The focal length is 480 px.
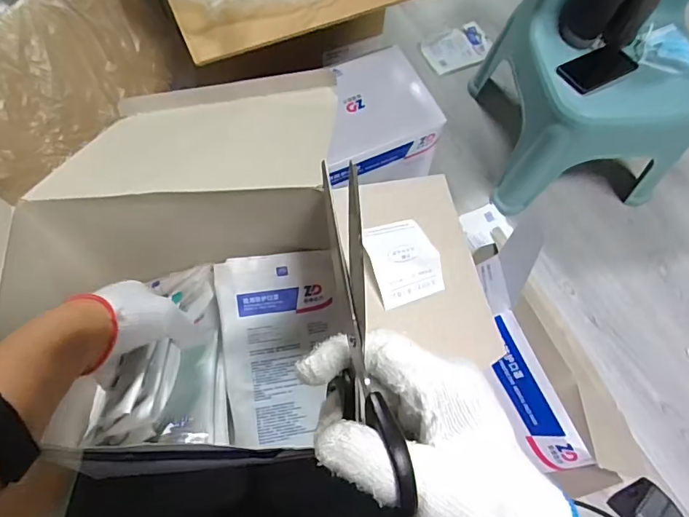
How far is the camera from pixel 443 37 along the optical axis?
4.401 feet

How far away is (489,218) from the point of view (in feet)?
3.764

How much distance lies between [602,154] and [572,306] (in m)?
0.349

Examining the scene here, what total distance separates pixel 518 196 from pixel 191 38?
0.793 metres

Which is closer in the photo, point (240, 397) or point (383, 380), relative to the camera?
point (383, 380)

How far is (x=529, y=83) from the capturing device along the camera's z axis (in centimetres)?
100.0

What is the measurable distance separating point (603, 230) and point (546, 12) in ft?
1.721

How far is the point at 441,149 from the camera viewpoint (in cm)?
123.9

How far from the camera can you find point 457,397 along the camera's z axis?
0.820 feet

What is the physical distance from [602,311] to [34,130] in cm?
115.6

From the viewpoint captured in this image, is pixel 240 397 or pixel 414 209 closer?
pixel 414 209

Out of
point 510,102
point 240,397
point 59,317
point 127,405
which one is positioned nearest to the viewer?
point 59,317

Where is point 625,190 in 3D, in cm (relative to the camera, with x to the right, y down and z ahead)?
(70.9, -17.2, 120.2)

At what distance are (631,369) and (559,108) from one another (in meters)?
0.603

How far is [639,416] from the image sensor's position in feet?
3.399

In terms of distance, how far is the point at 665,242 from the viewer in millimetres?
1143

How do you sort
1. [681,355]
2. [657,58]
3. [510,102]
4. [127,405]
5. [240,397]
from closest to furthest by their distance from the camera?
[127,405] → [240,397] → [657,58] → [681,355] → [510,102]

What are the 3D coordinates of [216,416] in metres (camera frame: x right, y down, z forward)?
(-0.119, 0.147, 0.442)

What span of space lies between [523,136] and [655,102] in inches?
9.78

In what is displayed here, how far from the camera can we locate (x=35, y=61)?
0.636 metres

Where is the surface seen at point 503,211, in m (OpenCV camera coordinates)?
(0.388, -0.115, 1.162)

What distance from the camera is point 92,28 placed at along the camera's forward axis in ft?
2.215

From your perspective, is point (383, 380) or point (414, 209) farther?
point (414, 209)
